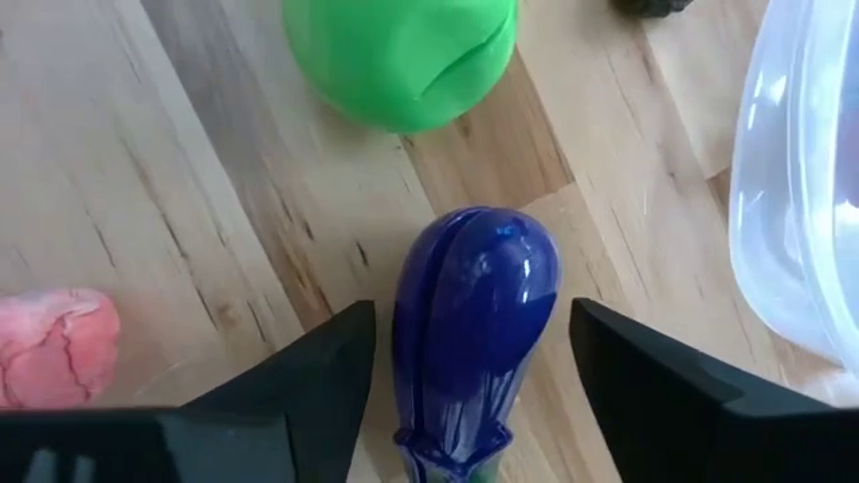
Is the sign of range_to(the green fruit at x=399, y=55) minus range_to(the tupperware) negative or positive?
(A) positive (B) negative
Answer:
B
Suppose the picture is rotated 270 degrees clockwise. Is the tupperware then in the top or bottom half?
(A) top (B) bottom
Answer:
A
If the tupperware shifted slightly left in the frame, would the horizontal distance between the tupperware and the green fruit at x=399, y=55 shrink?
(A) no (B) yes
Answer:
B
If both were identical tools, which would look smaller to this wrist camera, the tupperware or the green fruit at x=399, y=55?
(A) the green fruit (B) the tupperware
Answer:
B
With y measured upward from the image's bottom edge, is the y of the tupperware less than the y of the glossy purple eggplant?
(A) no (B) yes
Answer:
A
